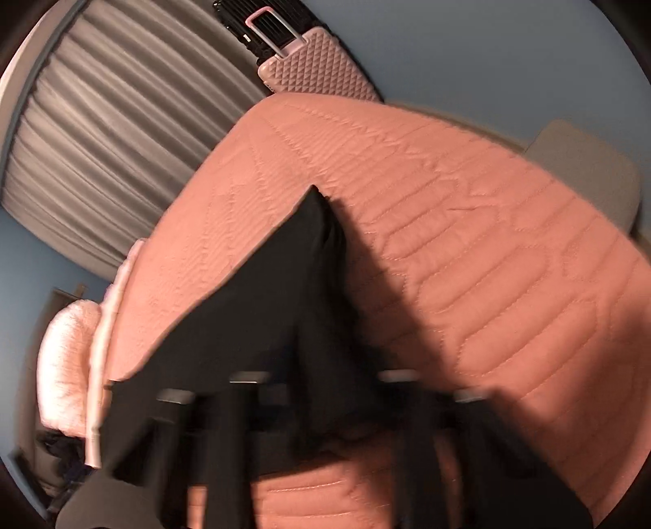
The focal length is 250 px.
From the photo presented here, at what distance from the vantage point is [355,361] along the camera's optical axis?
9.5 centimetres

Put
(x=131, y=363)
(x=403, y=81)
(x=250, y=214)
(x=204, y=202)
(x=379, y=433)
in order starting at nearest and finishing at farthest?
(x=379, y=433)
(x=250, y=214)
(x=131, y=363)
(x=204, y=202)
(x=403, y=81)

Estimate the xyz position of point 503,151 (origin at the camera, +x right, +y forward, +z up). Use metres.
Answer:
(0.107, 0.108, 0.069)

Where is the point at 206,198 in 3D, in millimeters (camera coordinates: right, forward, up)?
(-274, 525, 159)

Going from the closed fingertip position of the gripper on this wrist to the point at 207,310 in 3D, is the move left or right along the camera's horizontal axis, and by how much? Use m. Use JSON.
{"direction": "left", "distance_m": 0.111}

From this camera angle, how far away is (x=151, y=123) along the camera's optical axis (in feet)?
3.670

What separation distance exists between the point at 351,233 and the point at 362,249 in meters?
0.017

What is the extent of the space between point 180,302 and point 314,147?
10.64 inches

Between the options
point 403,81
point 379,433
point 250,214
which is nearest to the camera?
point 379,433

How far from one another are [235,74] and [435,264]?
164.1 centimetres

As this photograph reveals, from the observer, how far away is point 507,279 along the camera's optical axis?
8.1cm

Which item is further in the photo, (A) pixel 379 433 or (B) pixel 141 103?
(B) pixel 141 103

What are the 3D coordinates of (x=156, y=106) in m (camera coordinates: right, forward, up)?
(-1.055, 1.064, 1.017)

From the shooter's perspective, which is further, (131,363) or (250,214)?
(131,363)

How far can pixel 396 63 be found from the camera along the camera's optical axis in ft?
2.527

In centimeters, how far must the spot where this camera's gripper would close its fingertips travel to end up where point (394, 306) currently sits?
4.1

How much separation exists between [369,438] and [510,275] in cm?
9.0

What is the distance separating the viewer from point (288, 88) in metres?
1.005

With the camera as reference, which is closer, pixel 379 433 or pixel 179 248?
pixel 379 433

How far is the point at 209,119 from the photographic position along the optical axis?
4.171ft

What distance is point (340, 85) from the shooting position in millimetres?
1047

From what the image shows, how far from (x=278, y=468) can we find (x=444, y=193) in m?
0.176

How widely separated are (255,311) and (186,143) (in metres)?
1.649

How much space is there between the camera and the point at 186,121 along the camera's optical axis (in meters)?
1.219

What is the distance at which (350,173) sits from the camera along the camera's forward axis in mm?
190

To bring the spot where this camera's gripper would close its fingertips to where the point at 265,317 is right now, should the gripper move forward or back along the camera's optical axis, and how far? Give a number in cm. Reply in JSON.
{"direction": "forward", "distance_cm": 2.7}

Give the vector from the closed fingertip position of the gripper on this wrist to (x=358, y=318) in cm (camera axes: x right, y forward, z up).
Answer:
(1.6, -1.0, 1.1)
